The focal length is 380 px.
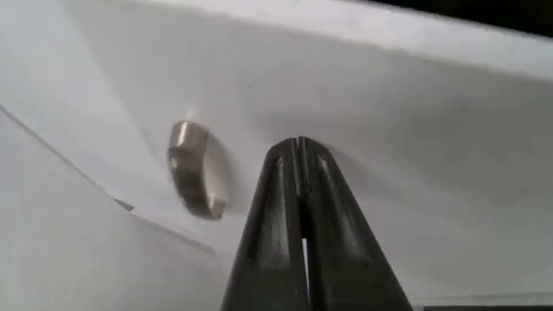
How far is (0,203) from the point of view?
0.818 metres

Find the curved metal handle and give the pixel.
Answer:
[192, 171]

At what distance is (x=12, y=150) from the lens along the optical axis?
865 millimetres

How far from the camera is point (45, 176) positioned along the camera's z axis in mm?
841

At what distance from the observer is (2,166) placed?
85.2 centimetres

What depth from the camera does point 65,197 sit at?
0.823 metres

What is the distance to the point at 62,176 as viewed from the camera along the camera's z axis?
0.840m
